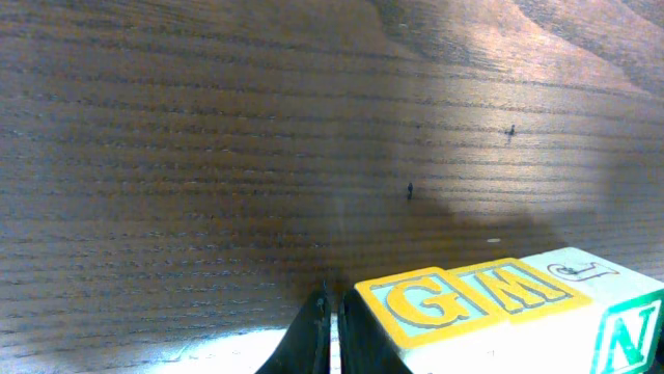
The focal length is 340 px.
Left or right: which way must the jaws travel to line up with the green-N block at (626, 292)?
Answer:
right
